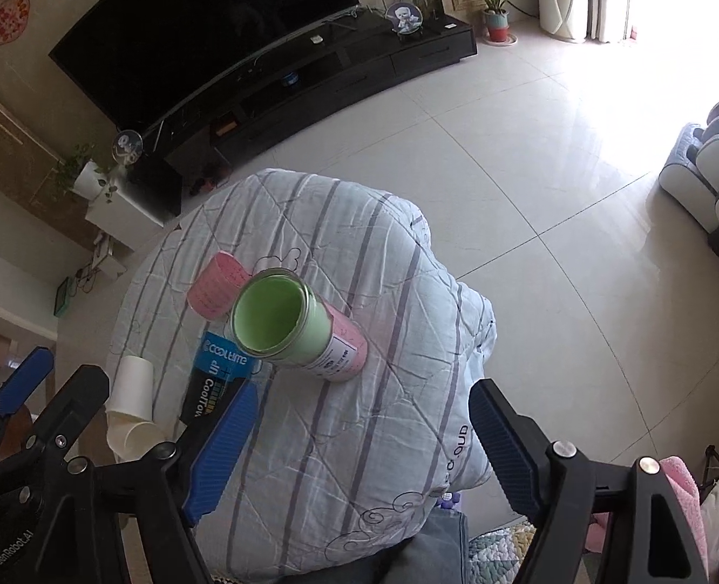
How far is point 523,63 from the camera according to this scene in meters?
1.43

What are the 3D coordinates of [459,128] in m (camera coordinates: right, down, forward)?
(0.456, -0.757, 1.354)

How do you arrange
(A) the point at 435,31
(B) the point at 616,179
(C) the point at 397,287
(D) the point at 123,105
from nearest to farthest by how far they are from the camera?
(C) the point at 397,287 < (B) the point at 616,179 < (D) the point at 123,105 < (A) the point at 435,31

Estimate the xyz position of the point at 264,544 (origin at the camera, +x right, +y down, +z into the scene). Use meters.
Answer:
(-0.107, 0.281, 0.282)

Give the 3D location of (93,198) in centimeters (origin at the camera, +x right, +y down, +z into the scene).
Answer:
(-151.2, -53.9, 139.1)

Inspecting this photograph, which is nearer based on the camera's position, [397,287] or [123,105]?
[397,287]

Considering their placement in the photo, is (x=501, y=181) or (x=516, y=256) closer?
(x=516, y=256)

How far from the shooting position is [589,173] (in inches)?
42.27

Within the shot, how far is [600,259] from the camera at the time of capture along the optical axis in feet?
3.11

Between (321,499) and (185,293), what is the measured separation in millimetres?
350

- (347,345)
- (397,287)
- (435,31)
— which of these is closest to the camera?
(347,345)

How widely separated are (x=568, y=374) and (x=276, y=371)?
90.6 centimetres

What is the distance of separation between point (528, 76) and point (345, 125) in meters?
1.07

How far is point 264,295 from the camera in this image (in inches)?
9.81

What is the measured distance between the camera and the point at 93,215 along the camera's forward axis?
143.3 cm

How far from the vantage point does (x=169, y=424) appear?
0.38 m

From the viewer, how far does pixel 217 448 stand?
8.2 cm

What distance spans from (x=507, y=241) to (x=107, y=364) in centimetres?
119.8

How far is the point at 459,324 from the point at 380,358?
0.316ft

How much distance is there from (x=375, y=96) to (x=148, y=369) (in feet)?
5.74

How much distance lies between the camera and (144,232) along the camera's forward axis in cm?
173.4

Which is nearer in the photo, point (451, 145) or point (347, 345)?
point (347, 345)

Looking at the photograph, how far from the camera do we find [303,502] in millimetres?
290
